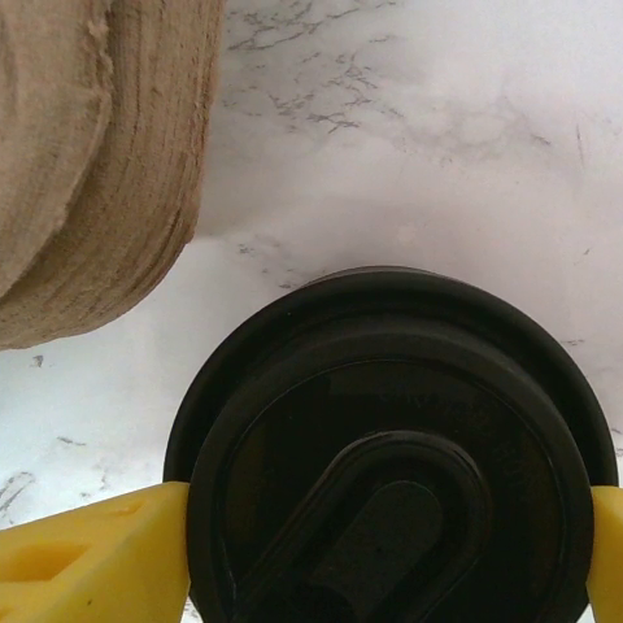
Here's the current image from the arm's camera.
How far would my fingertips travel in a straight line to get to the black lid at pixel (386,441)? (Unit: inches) 0.7 in
